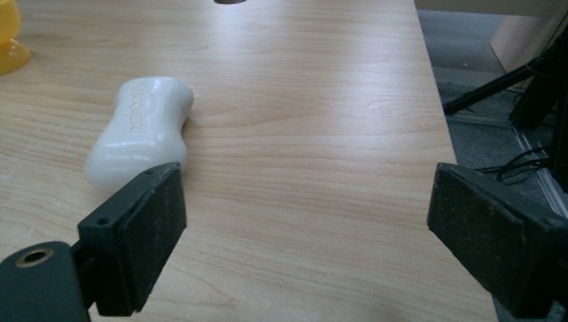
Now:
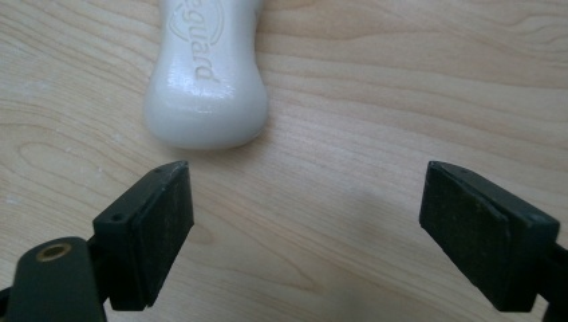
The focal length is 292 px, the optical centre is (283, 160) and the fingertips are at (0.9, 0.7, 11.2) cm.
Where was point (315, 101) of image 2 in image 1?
[230, 160]
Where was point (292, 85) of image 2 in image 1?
[212, 153]
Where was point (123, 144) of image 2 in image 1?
[62, 207]
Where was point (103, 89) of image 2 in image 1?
[57, 173]
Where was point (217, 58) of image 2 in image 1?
[147, 122]
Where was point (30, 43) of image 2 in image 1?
[6, 153]
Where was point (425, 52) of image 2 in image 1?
[309, 125]
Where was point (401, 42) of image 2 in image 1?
[291, 122]
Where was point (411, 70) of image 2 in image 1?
[301, 135]
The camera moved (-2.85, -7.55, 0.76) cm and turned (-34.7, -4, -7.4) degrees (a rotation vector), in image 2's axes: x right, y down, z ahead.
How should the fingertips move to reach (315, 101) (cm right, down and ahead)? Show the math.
Match in image 1: (230, 160)
Lens distortion: small
Corrected for the turn = (230, 160) rotated by (34.7, 4, 7.4) degrees = (256, -48)
Shift in y = -48 − 101 = -149 px
Pixels from centre = -48 − 160 = -208 px
Depth = (focal length × move down − pixels from centre × move ahead) ÷ shift = (292 × (-7.55) − (-208) × 0.76) ÷ (-149) = (-2204.6 − (-158.08)) ÷ (-149) = -2046.52 ÷ (-149) = 13.7 cm
Right of the camera = (x − centre x) × depth ÷ focal length = (315 − 283) × 13.7 ÷ 292 = 1.5 cm
Down from the camera = (y − centre y) × depth ÷ focal length = (101 − 160) × 13.7 ÷ 292 = -2.8 cm
Offset = (right, down, depth) − fingertips = (1.5, -2.8, 13.7) − (0.9, 0.7, 11.2) = (0.6, -3.5, 2.5) cm
Between the fingers? no
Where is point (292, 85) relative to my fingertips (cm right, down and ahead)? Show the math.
Match in image 1: (212, 153)
Lens distortion: small
Corrected for the turn = (212, 153) rotated by (34.7, 4, 7.4) degrees = (235, -61)
Shift in y = -61 − 85 = -146 px
Pixels from centre = -61 − 160 = -221 px
Depth = (focal length × move down − pixels from centre × move ahead) ÷ shift = (292 × (-7.55) − (-221) × 0.76) ÷ (-146) = (-2204.6 − (-167.96)) ÷ (-146) = -2036.64 ÷ (-146) = 13.9 cm
Right of the camera = (x − centre x) × depth ÷ focal length = (292 − 283) × 13.9 ÷ 292 = 0.4 cm
Down from the camera = (y − centre y) × depth ÷ focal length = (85 − 160) × 13.9 ÷ 292 = -3.6 cm
Offset = (right, down, depth) − fingertips = (0.4, -3.6, 13.9) − (0.9, 0.7, 11.2) = (-0.5, -4.3, 2.7) cm
Between the fingers? no
